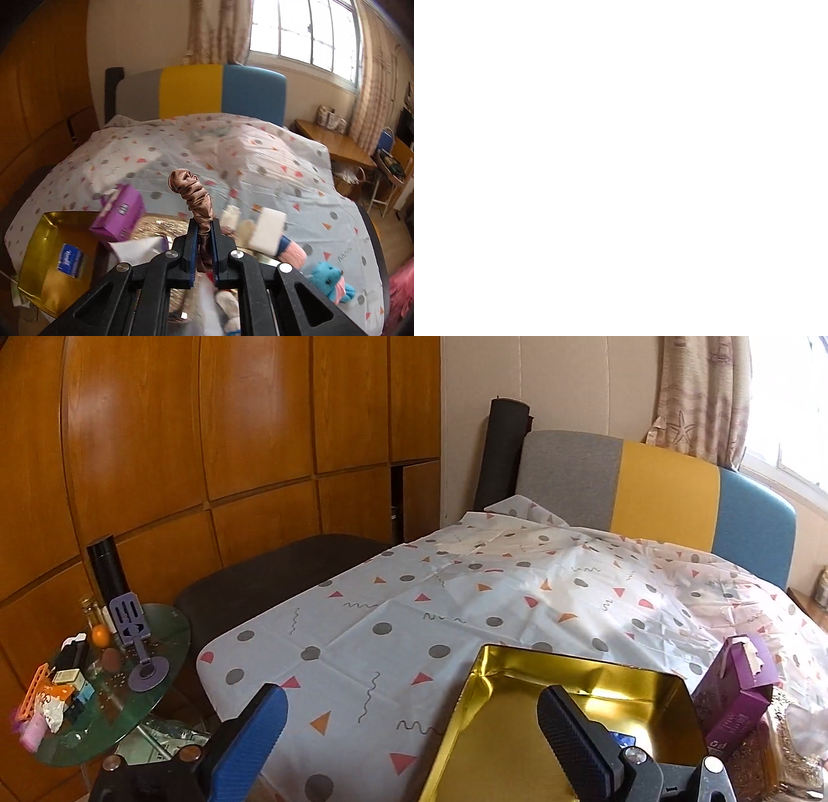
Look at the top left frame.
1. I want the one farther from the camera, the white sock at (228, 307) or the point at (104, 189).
point at (104, 189)
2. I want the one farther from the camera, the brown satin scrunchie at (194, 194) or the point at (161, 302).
brown satin scrunchie at (194, 194)
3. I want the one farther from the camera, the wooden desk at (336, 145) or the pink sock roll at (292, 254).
wooden desk
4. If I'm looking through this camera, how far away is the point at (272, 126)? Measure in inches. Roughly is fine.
26
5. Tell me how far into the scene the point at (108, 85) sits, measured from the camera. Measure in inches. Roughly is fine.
36
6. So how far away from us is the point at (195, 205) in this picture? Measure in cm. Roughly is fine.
10
